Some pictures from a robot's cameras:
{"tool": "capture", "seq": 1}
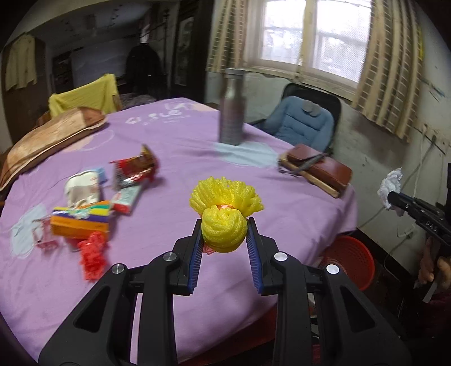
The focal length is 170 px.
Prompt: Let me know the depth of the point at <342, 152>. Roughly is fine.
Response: 38 inches

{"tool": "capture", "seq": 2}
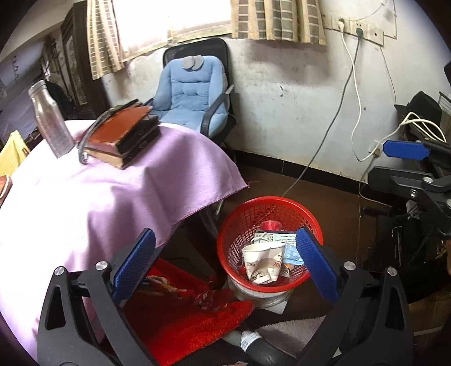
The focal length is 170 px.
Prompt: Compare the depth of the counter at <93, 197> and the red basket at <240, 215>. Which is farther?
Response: The red basket

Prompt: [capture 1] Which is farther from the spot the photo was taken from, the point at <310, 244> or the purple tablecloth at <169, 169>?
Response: The purple tablecloth at <169, 169>

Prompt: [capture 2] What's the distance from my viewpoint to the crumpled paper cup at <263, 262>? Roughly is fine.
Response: 13 inches

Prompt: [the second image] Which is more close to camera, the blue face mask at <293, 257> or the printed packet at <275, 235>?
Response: The blue face mask

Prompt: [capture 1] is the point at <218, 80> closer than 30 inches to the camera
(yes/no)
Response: No

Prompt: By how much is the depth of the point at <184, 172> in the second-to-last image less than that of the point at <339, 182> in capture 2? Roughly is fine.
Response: 25 inches

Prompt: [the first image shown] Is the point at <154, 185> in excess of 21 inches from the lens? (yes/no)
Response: No

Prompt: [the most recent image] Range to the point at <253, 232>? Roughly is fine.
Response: 17 inches

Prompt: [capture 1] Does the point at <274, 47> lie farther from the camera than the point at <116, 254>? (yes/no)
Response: Yes

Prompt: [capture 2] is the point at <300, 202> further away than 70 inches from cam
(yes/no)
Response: No

